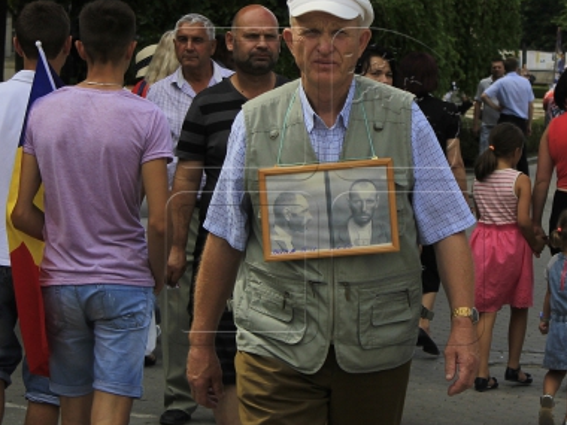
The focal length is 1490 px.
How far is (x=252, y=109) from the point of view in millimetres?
3949

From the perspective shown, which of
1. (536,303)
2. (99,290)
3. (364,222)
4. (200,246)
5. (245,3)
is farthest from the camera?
(245,3)

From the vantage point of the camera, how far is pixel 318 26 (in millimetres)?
3866

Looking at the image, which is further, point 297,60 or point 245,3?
point 245,3

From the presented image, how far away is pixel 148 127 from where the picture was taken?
4952mm

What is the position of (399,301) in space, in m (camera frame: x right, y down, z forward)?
(0.30, 0.23, 3.85)

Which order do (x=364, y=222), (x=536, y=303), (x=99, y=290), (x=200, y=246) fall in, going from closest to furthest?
(x=364, y=222)
(x=99, y=290)
(x=200, y=246)
(x=536, y=303)

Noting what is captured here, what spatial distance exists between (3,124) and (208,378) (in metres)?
1.89

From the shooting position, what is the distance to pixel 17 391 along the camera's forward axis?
26.3ft

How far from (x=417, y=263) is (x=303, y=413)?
1.62 feet

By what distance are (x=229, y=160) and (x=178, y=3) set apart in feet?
38.4

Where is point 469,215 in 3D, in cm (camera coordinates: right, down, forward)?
(50, 1, 398)

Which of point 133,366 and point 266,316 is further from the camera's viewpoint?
point 133,366

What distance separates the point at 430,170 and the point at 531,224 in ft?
13.7

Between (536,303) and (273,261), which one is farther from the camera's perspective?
(536,303)

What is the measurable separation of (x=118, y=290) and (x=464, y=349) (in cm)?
142

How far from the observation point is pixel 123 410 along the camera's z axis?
193 inches

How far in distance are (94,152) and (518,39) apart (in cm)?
2739

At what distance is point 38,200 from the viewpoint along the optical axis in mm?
5013

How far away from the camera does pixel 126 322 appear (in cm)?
493

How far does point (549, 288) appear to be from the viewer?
7473 millimetres

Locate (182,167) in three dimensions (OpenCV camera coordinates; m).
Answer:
(-0.35, -0.15, 5.17)

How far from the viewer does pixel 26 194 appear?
16.4 ft
